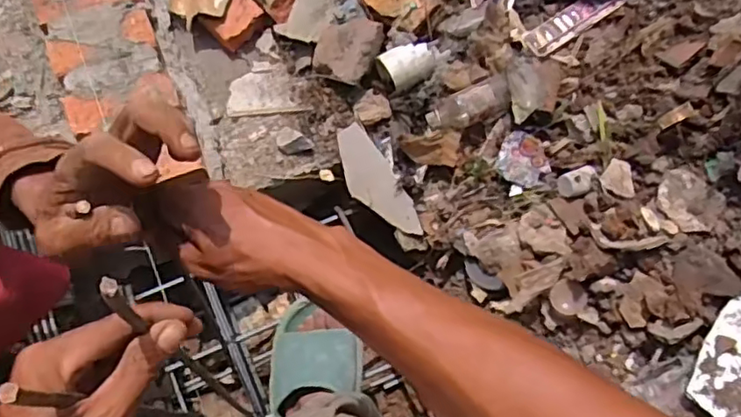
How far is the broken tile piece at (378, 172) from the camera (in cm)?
93.2
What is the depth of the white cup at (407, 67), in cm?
93.0
